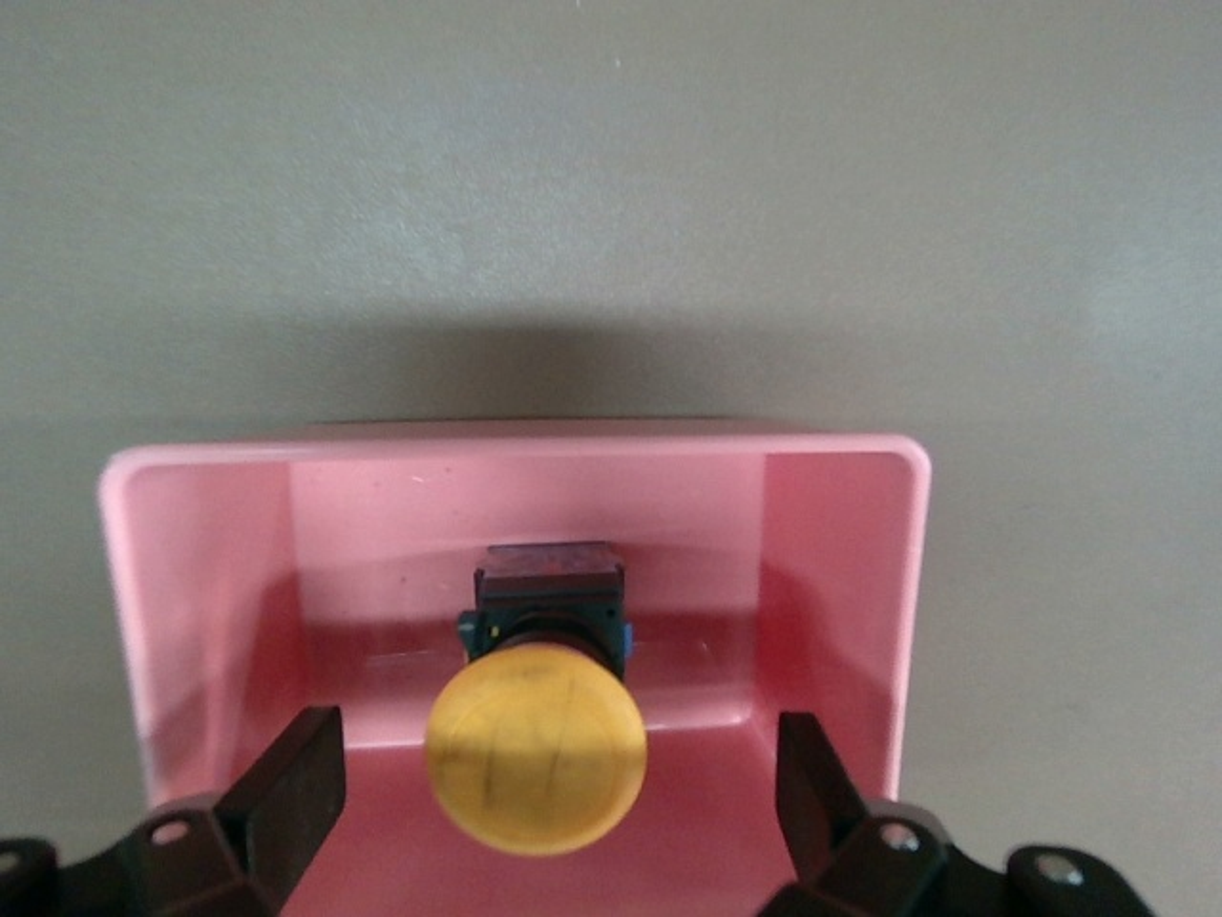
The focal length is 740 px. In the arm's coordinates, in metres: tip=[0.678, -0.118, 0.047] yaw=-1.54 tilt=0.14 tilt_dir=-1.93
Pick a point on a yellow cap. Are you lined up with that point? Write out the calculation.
Yellow cap: pixel (537, 734)
Spot straight below the gripper: (567, 730)
Gap right in the picture ≈ -0.007 m
Gap up in the picture ≈ 0.020 m
Picture right, in the arm's axes = (cos(yaw), sin(yaw)) = (cos(-1.54), sin(-1.54)) = (0.031, -1.000)
Picture up, in the arm's axes = (-sin(yaw), cos(yaw)) = (1.000, 0.031)
Move = gap right × picture right + gap up × picture up = -0.007 × (0.031, -1.000) + 0.020 × (1.000, 0.031) = (0.020, 0.008) m
New position = tip + move = (0.678, -0.118) + (0.020, 0.008) = (0.698, -0.110) m
Distance to move = √(0.020² + 0.008²) = 0.022 m
Lined up (within 0.02 m)? 0.022 ≥ 0.02, so no
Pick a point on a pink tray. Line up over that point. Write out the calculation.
Pink tray: pixel (291, 572)
Spot straight below the gripper: (567, 730)
Gap right in the picture ≈ -0.067 m
Gap up in the picture ≈ 0.028 m
Picture right, in the arm's axes = (cos(yaw), sin(yaw)) = (cos(-1.54), sin(-1.54)) = (0.031, -1.000)
Picture up, in the arm's axes = (-sin(yaw), cos(yaw)) = (1.000, 0.031)
Move = gap right × picture right + gap up × picture up = -0.067 × (0.031, -1.000) + 0.028 × (1.000, 0.031) = (0.026, 0.068) m
New position = tip + move = (0.678, -0.118) + (0.026, 0.068) = (0.704, -0.050) m
Distance to move = √(0.026² + 0.068²) = 0.073 m
Lined up before moving (within 0.02 m)? 0.073 ≥ 0.02, so no
